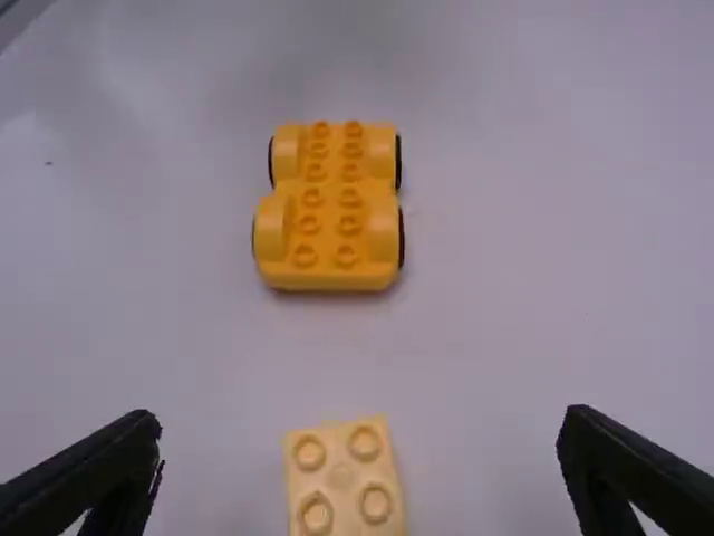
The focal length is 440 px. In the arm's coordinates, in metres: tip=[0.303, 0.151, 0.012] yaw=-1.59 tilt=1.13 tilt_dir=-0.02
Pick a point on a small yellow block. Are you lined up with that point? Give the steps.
Small yellow block: at (347, 481)
Where the gripper would land if lowered vertically: (361, 478)
Offset right in the image ≈ -0.004 m
Offset up in the image ≈ -0.001 m
Image right, in the arm's axes = (cos(yaw), sin(yaw)) = (cos(-1.59), sin(-1.59)) = (-0.019, -1.000)
Image up, in the arm's axes = (-sin(yaw), cos(yaw)) = (1.000, -0.019)
Move = offset right × image right + offset up × image up = -0.004 × (-0.019, -1.000) + (-0.001) × (1.000, -0.019) = (-0.001, 0.004) m
New position = tip + move = (0.303, 0.151) + (-0.001, 0.004) = (0.302, 0.155) m
Length of the move = √((-0.001)² + 0.004²) = 0.004 m
Lined up (within 0.02 m)? 0.004 < 0.02, so yes
